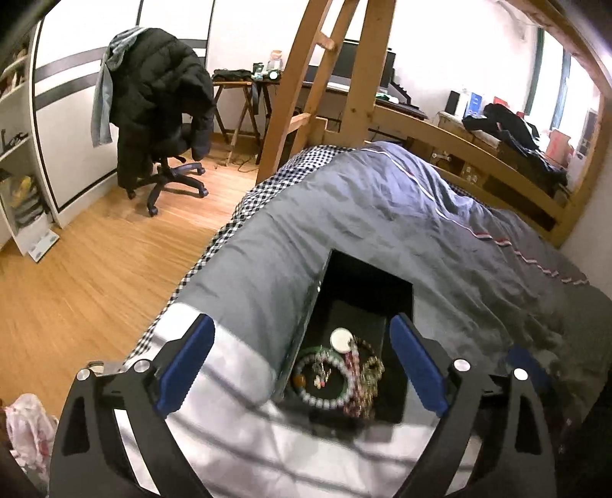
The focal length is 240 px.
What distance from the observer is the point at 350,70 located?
1347 mm

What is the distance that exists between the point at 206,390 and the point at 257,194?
50.2 centimetres

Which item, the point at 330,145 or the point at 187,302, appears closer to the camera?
the point at 187,302

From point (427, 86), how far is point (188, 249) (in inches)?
80.71

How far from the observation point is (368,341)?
0.908ft

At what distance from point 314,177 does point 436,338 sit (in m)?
0.33

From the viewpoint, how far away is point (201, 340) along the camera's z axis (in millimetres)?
95

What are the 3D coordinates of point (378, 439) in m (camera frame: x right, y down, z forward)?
(0.081, 0.200, 0.190)

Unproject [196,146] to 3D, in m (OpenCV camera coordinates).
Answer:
(-0.593, -0.602, 1.110)

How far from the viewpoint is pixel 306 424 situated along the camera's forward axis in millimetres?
192

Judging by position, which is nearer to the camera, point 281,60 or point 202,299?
point 202,299

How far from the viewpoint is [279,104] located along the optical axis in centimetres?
46.8

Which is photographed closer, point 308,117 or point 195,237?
point 308,117

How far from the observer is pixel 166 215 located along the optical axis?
121.0 centimetres

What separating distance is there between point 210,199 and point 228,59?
1537 millimetres

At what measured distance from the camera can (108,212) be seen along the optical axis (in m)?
1.15

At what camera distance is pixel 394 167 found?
47.4 cm

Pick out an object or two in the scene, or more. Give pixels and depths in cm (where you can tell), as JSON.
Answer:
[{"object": "bed cover", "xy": [382, 214], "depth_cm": 40.6}, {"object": "white disc", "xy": [341, 339], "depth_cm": 26.8}, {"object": "black open box", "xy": [367, 276], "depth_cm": 28.3}, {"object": "pale bead bracelet", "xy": [325, 400]}, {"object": "green bangle", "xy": [346, 390]}, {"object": "dark jacket", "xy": [160, 111], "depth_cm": 78.9}]
